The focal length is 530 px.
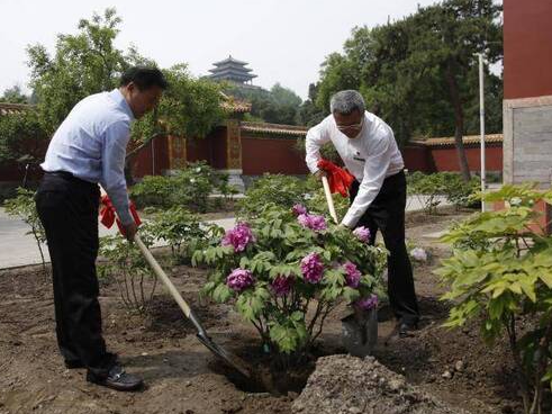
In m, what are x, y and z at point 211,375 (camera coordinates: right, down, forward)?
(-0.34, 0.89, 2.82)

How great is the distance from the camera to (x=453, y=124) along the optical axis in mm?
33146

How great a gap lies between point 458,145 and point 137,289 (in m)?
23.0

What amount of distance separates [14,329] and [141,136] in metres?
12.8

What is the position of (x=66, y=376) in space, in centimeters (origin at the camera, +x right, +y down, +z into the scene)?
(-109, 88, 275)

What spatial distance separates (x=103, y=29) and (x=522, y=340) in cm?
1375

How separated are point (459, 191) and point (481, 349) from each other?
10.8 meters

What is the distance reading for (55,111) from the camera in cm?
1404

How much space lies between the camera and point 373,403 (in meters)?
2.04

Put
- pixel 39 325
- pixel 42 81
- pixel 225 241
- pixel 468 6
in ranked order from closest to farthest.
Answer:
pixel 225 241
pixel 39 325
pixel 42 81
pixel 468 6

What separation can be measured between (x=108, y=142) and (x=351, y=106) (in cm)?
148

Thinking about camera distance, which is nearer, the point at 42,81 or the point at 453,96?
the point at 42,81

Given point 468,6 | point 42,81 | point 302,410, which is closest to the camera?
point 302,410

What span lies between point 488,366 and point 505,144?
5941mm

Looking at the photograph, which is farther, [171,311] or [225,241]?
[171,311]

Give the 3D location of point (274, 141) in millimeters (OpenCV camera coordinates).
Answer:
(-64, -3183, 25776)

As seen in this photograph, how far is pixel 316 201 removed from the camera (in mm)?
6953

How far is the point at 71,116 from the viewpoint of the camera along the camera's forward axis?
2731mm

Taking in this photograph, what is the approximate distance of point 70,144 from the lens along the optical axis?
2.65 metres

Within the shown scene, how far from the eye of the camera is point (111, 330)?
3.60m

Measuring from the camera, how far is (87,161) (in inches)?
104

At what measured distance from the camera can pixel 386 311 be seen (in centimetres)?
415

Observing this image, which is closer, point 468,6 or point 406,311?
point 406,311
